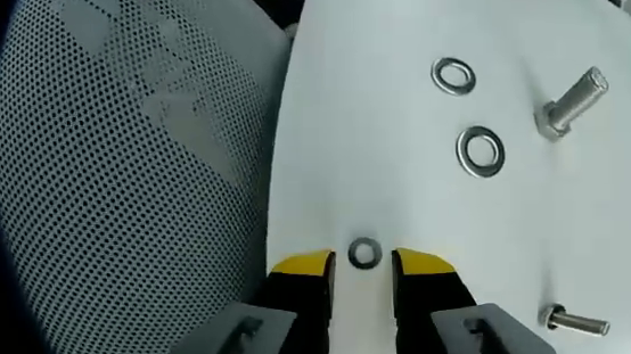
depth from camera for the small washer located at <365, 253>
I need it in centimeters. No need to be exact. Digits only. 13
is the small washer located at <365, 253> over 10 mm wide Yes
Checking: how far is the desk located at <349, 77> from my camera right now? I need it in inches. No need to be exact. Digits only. 7
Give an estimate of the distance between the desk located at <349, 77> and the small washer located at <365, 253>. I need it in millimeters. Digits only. 125
